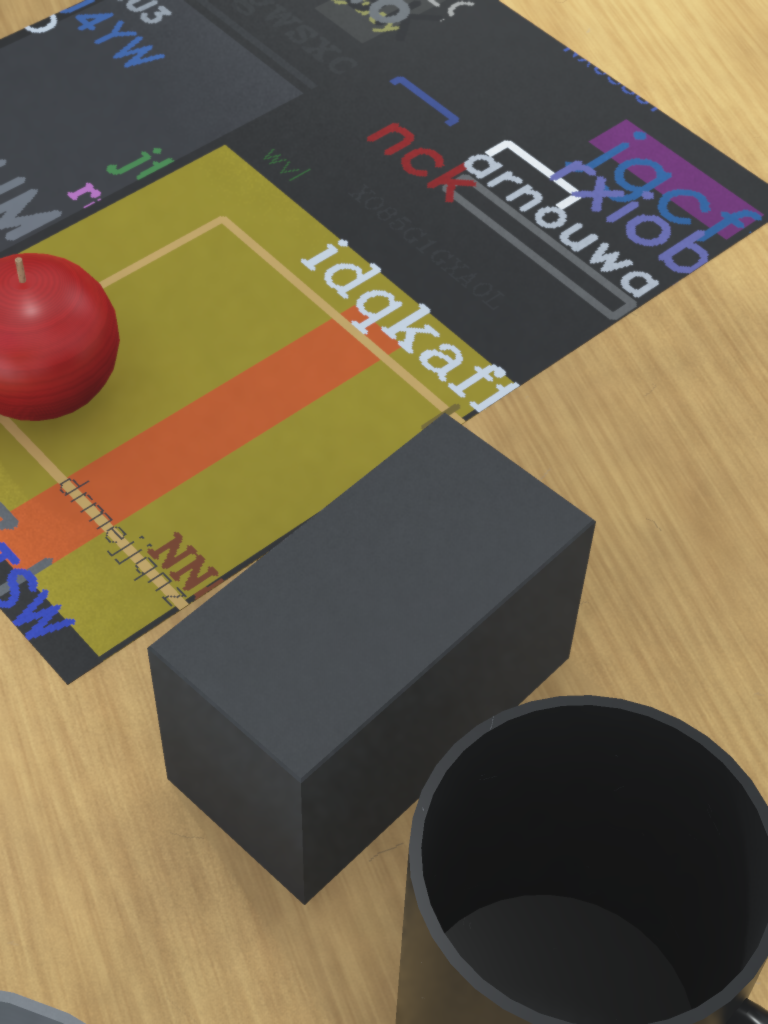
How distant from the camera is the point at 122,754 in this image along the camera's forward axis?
558mm

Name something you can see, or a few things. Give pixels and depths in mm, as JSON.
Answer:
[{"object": "box", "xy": [368, 651], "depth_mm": 492}]

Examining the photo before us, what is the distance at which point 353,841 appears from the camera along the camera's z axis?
0.526 m

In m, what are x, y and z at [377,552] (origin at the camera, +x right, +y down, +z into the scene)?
(-0.002, 0.012, 0.514)

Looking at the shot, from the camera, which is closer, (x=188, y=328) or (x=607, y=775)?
(x=607, y=775)

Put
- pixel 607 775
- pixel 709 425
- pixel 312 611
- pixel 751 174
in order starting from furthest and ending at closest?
pixel 751 174, pixel 709 425, pixel 312 611, pixel 607 775

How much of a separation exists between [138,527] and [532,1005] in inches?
8.73

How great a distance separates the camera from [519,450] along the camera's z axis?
0.642 m

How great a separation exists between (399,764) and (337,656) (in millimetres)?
47

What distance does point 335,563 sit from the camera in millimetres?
511

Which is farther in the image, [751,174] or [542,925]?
[751,174]

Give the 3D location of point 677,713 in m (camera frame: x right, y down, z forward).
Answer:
(0.098, 0.067, 0.572)

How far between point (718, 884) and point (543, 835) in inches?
2.23

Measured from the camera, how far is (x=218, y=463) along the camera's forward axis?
634 mm

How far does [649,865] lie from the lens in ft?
1.609

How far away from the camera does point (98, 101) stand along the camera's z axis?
760 millimetres

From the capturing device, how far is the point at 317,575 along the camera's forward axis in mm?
508

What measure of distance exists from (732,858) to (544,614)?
0.382ft
